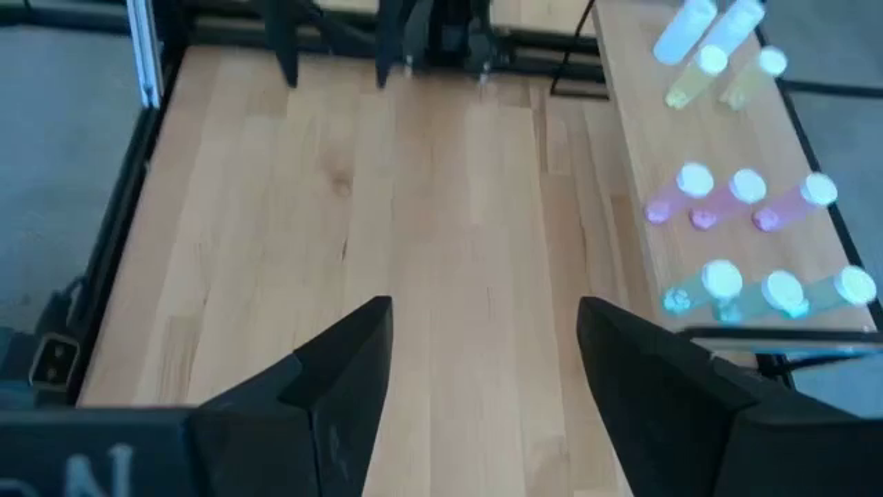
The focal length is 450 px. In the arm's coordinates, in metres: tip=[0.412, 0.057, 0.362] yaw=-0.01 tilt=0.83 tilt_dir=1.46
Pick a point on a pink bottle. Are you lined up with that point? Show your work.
Pink bottle: pixel (810, 195)
Going straight down, the gripper lands at: (410, 433)
Offset right in the image ≈ 0.311 m
Offset up in the image ≈ 0.166 m
Image right, in the arm's axes = (cos(yaw), sin(yaw)) = (cos(-0.01), sin(-0.01)) = (1.000, -0.010)
Image up, in the arm's axes = (-sin(yaw), cos(yaw)) = (0.010, 1.000)
Move = offset right × image right + offset up × image up = 0.311 × (1.000, -0.010) + 0.166 × (0.010, 1.000) = (0.313, 0.163) m
Target = tip + move = (0.412, 0.057) + (0.313, 0.163) = (0.725, 0.220) m
Distance to move = √(0.313² + 0.163²) = 0.353 m
Lined up (within 0.02 m)? 0.353 ≥ 0.02, so no
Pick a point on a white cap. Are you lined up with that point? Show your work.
White cap: pixel (722, 276)
Going straight down, the gripper lands at: (410, 433)
Offset right in the image ≈ 0.209 m
Offset up in the image ≈ 0.090 m
Image right, in the arm's axes = (cos(yaw), sin(yaw)) = (cos(-0.01), sin(-0.01)) = (1.000, -0.010)
Image up, in the arm's axes = (-sin(yaw), cos(yaw)) = (0.010, 1.000)
Move = offset right × image right + offset up × image up = 0.209 × (1.000, -0.010) + 0.090 × (0.010, 1.000) = (0.210, 0.088) m
Target = tip + move = (0.412, 0.057) + (0.210, 0.088) = (0.622, 0.145) m
Distance to move = √(0.210² + 0.088²) = 0.228 m
Lined up (within 0.02 m)? 0.228 ≥ 0.02, so no
